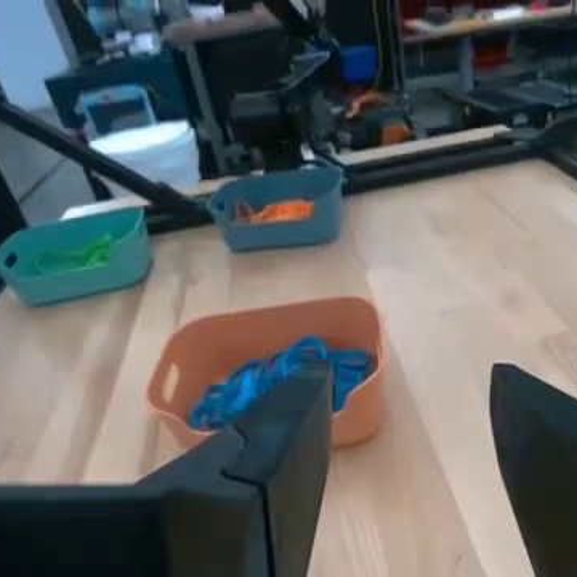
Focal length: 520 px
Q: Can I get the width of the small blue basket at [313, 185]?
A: 14.9 centimetres
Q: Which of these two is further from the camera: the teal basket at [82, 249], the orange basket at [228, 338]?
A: The teal basket
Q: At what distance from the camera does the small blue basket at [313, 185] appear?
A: 64.7 centimetres
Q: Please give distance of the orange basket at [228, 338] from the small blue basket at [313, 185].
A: 30.2 centimetres
